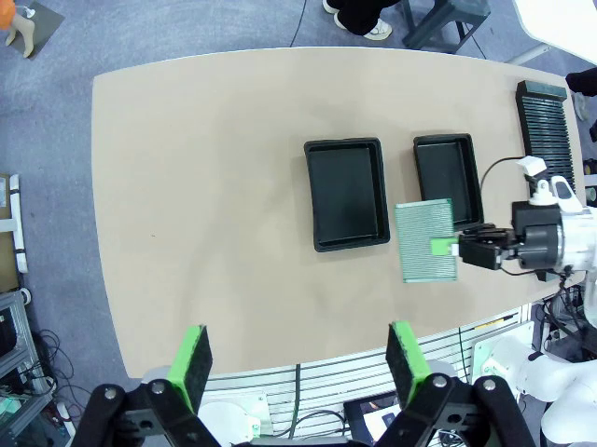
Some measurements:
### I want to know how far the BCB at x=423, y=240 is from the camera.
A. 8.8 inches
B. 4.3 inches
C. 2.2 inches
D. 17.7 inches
D. 17.7 inches

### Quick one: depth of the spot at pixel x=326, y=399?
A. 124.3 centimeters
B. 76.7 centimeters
B. 76.7 centimeters

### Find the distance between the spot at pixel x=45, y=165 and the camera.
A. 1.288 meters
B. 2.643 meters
A. 1.288 meters

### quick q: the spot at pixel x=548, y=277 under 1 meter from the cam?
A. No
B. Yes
B. Yes

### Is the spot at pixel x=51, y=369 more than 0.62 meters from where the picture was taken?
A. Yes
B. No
A. Yes

